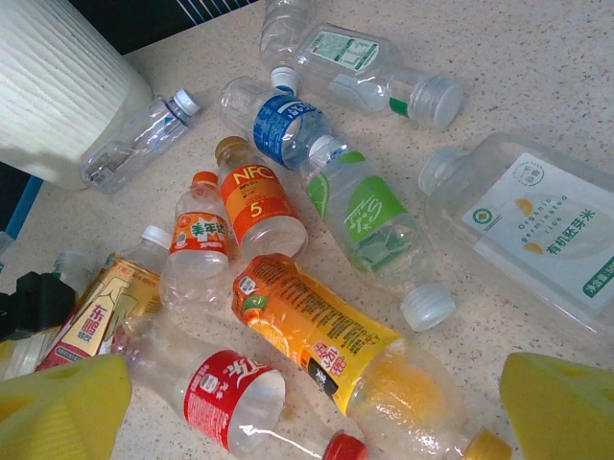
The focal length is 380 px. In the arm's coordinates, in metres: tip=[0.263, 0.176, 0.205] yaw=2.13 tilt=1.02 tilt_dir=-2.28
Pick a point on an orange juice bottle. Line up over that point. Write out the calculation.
Orange juice bottle: at (385, 382)
Spot straight below the gripper: (429, 405)
Offset right in the image ~ -0.022 m
Offset up in the image ~ 0.012 m
Image right, in the arm's axes = (cos(yaw), sin(yaw)) = (cos(2.13), sin(2.13)) = (-0.531, 0.848)
Image up, in the arm's axes = (-sin(yaw), cos(yaw)) = (-0.848, -0.531)
Move = offset right * image right + offset up * image up = -0.022 * (-0.531, 0.848) + 0.012 * (-0.848, -0.531) = (0.002, -0.025) m
New position = tip + move = (0.263, 0.176) + (0.002, -0.025) = (0.265, 0.151) m
Distance to move = sqrt(0.002**2 + (-0.025)**2) = 0.025 m
Lined up before the move (within 0.02 m)? 0.025 >= 0.02, so no
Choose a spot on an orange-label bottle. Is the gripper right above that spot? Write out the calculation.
Orange-label bottle: at (254, 196)
Spot straight below the gripper: (429, 405)
Offset right in the image ~ -0.117 m
Offset up in the image ~ 0.164 m
Image right, in the arm's axes = (cos(yaw), sin(yaw)) = (cos(2.13), sin(2.13)) = (-0.531, 0.848)
Image up, in the arm's axes = (-sin(yaw), cos(yaw)) = (-0.848, -0.531)
Move = offset right * image right + offset up * image up = -0.117 * (-0.531, 0.848) + 0.164 * (-0.848, -0.531) = (-0.077, -0.186) m
New position = tip + move = (0.263, 0.176) + (-0.077, -0.186) = (0.186, -0.010) m
Distance to move = sqrt((-0.077)**2 + (-0.186)**2) = 0.201 m
Lined up (within 0.02 m)? 0.201 >= 0.02, so no
